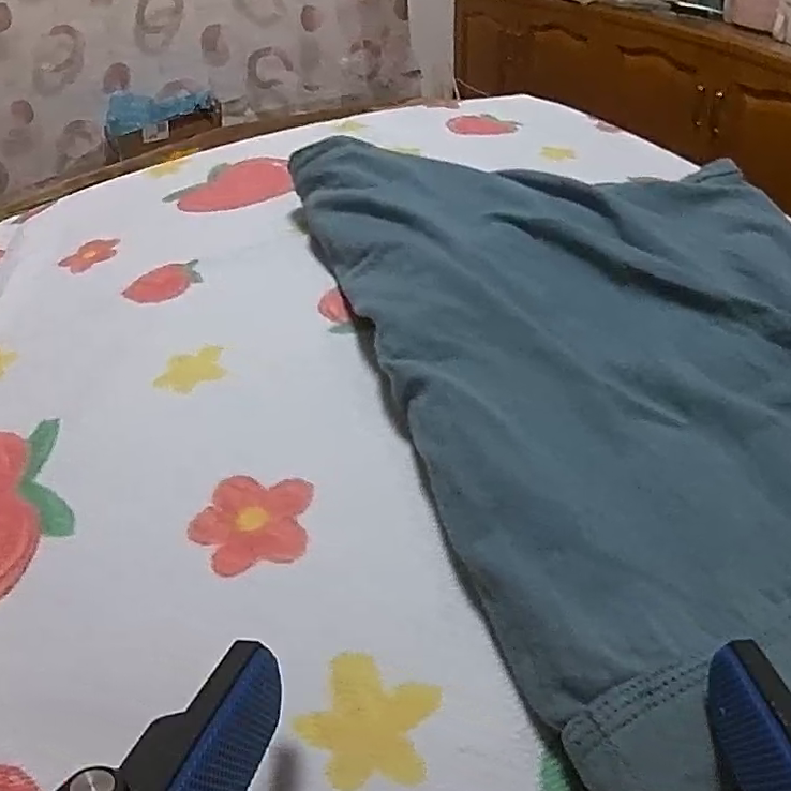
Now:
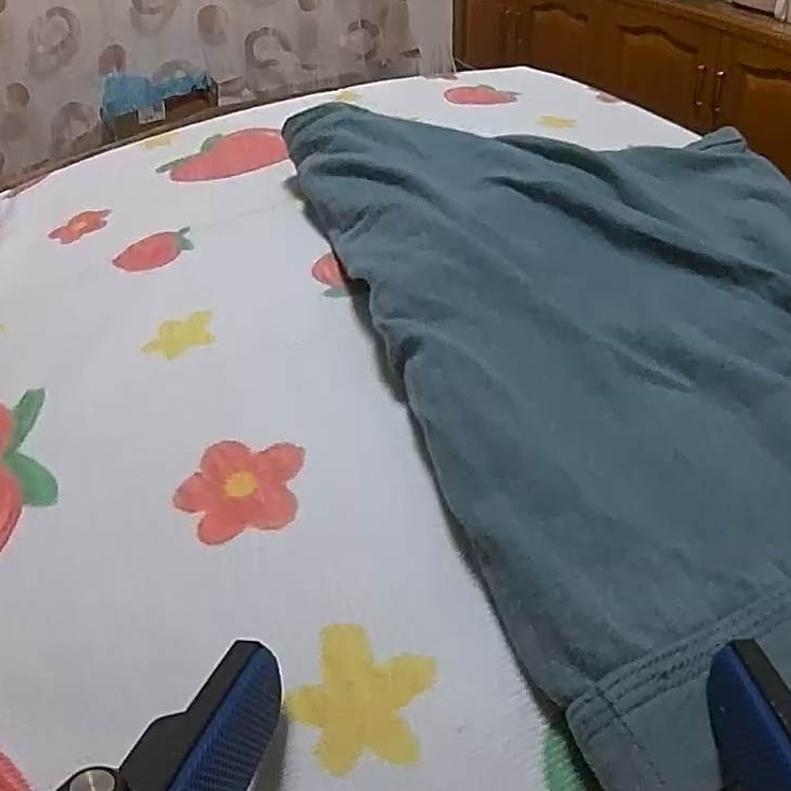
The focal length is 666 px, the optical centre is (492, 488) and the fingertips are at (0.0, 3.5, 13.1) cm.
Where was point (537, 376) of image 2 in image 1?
[537, 416]
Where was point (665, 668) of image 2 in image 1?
[654, 686]
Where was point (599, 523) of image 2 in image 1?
[596, 558]
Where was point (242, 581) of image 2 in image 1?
[256, 611]
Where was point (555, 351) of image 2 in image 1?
[556, 389]
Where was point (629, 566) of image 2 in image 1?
[625, 597]
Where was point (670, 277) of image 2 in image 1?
[667, 313]
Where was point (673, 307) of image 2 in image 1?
[669, 343]
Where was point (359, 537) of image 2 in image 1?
[367, 570]
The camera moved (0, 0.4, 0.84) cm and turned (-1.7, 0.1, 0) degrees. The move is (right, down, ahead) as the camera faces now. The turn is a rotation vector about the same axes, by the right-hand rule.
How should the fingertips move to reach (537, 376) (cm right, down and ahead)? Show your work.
In image 1: (537, 416)
Lens distortion: small
With the camera's turn undone = (537, 416) rotated by (1.7, -0.1, 0) degrees = (536, 396)
Shift in y = 396 - 376 = 20 px
Pixels from centre = 396 - 488 = -92 px
Depth = (focal length * move down - pixels from centre * move ahead) / shift = (666 * 0.4 - (-92) * 0.84) / 20 = (266.4 - (-77.28)) / 20 = 343.68 / 20 = 17.2 cm
Right of the camera = (x - centre x) * depth / focal length = (537 - 492) * 17.2 / 666 = 1.2 cm
Down from the camera = (y - centre y) * depth / focal length = (376 - 488) * 17.2 / 666 = -2.9 cm
From the fingertips = (right, down, depth) - fingertips = (1.2, -2.9, 17.2) - (0.0, 3.5, 13.1) = (1.2, -6.4, 4.1) cm
If I closed now, would that point be between the fingertips? no
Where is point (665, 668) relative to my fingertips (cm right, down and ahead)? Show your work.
In image 1: (654, 686)
Lens distortion: too large to triangulate
Depth ~ 12.1 cm
Right of the camera ~ 3.3 cm
Down from the camera ~ 3.4 cm
From the fingertips = (right, down, depth) - fingertips = (3.3, 3.4, 12.1) - (0.0, 3.5, 13.1) = (3.3, -0.1, -1.0) cm
If I closed now, would that point be between the fingertips? maybe
